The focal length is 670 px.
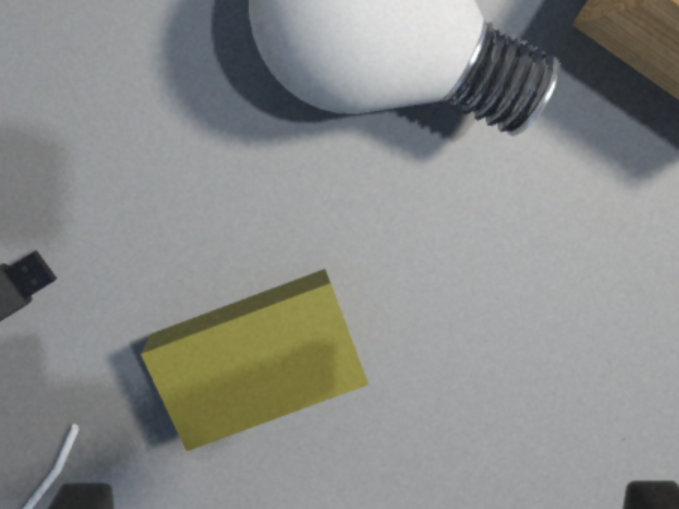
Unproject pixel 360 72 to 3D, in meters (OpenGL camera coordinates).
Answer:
(0.005, 0.047, -0.177)

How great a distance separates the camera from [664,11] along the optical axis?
7.30 inches

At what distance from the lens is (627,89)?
0.784ft

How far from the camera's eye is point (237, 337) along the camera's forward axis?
0.22 m

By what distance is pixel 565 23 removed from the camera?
232 mm

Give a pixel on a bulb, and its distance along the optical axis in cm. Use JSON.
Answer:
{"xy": [388, 29], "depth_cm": 17.1}

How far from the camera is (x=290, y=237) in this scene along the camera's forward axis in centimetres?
23.7

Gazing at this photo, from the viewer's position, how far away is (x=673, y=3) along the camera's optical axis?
17.9 centimetres

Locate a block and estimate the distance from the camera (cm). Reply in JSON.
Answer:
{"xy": [254, 361], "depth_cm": 22.3}

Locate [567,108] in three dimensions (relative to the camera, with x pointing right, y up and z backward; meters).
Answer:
(0.078, 0.050, -0.238)

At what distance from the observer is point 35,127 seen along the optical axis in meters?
0.22

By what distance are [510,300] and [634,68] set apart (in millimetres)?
89

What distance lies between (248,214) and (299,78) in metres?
0.06

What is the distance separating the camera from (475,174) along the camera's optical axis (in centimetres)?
23.9
